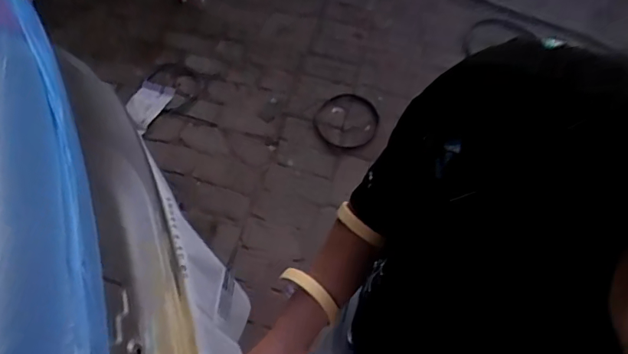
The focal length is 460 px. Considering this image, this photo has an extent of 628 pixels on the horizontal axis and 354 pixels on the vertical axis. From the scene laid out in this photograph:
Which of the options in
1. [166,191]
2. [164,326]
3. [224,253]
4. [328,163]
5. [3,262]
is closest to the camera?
[3,262]

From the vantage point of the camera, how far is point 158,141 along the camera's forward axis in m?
1.735

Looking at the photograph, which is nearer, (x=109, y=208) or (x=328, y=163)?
(x=109, y=208)

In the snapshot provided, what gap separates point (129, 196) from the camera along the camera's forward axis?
71.8 cm

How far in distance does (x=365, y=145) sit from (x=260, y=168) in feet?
1.451

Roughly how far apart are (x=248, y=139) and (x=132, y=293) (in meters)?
1.226

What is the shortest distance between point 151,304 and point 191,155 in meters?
1.142

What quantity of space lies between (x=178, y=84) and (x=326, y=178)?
28.83 inches

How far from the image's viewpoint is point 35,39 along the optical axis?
557 millimetres

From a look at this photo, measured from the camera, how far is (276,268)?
5.253ft

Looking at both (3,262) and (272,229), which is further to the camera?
(272,229)

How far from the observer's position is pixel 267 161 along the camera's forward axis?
5.888 ft

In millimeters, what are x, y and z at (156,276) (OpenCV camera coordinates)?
(-235, 148, 691)

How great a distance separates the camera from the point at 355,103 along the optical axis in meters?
2.013

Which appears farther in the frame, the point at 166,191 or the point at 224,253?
the point at 224,253

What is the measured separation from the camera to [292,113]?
2.098 meters

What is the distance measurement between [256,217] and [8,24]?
3.960ft

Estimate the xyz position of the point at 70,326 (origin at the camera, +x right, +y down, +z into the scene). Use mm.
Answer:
(-203, 125, 386)

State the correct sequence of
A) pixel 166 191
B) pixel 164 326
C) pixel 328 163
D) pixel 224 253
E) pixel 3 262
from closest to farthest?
pixel 3 262 → pixel 164 326 → pixel 166 191 → pixel 224 253 → pixel 328 163

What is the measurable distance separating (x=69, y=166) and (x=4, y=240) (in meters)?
0.122

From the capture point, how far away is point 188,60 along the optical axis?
200.8 centimetres

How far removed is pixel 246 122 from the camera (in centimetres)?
188.8

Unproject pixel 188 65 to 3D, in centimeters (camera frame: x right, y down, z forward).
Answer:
(-53.4, -47.5, 197.6)
